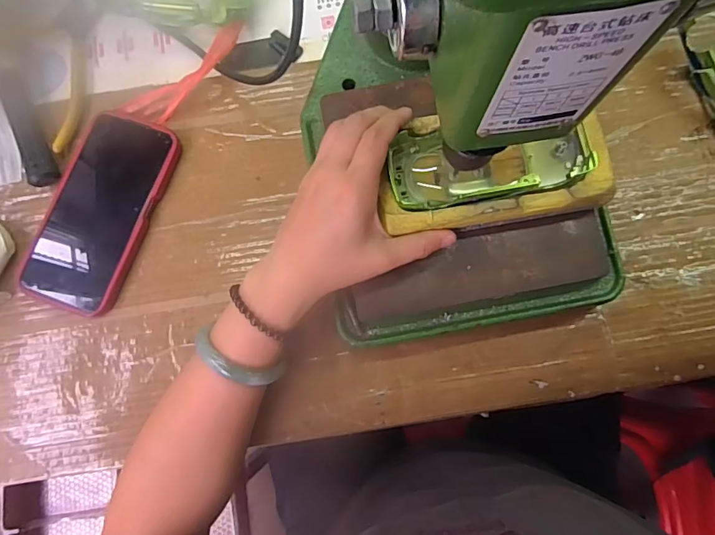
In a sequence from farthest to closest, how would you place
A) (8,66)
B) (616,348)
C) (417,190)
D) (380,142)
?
(8,66) → (616,348) → (417,190) → (380,142)

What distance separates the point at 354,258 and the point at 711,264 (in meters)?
0.295

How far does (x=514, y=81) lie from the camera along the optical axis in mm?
154

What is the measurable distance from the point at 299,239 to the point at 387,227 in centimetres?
5.9

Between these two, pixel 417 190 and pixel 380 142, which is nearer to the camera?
pixel 380 142

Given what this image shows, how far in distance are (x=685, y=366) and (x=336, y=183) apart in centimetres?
30.6

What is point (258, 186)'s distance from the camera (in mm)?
405

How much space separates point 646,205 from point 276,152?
31.1cm

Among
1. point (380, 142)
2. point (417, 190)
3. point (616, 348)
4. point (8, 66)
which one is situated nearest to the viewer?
point (380, 142)

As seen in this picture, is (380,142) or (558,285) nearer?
(380,142)

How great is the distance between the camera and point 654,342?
37.0cm

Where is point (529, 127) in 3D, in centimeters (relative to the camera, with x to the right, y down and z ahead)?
(6.9, -5.6, 19.0)

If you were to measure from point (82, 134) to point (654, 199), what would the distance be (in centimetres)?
48.5

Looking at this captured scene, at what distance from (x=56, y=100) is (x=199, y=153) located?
14.2 cm

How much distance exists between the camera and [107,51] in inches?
16.94

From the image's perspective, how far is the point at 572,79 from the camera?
158mm

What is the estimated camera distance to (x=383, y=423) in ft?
1.209

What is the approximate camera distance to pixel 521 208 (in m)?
0.316

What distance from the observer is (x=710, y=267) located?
1.239ft

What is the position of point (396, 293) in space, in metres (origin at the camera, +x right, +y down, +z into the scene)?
(0.028, 0.019, 0.345)

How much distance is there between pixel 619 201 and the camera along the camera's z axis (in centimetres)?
39.3

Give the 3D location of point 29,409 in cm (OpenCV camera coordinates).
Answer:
(-25.7, 11.2, 37.1)
